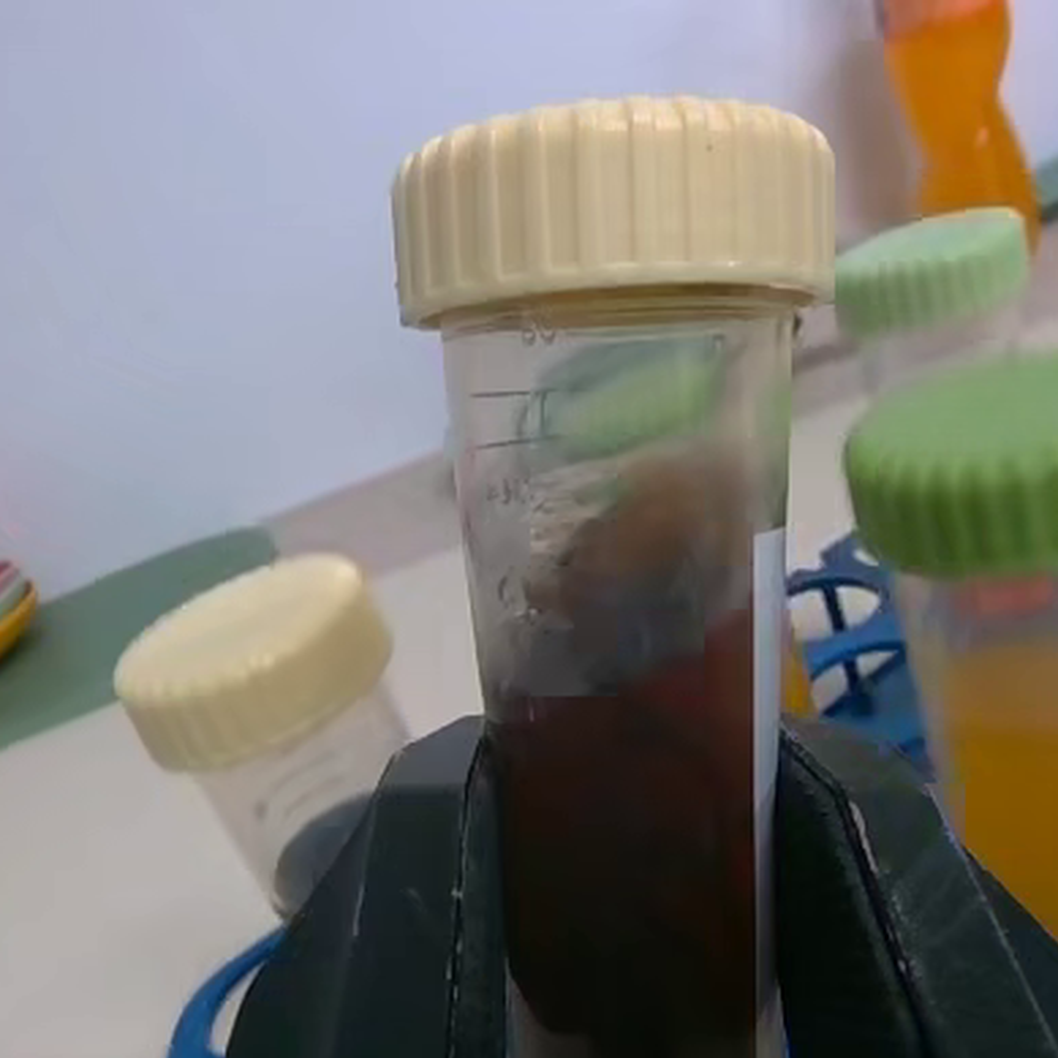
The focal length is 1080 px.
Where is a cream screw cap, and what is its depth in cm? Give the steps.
Pixel: (273, 651)
Endpoints: (133, 721), (374, 607)
Size in the image = sqrt((374 - 133)^2 + (721 - 607)^2) = 267 px
Actual size ≈ 3.3 cm
Distance from the camera = focal length * actual size / size in the image = 1080 * 3.3 / 267 = 13.3 cm
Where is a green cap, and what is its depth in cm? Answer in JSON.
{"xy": [1034, 461], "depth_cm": 10.5}
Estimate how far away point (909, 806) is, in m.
0.07
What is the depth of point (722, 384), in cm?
7.5
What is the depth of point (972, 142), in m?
0.55
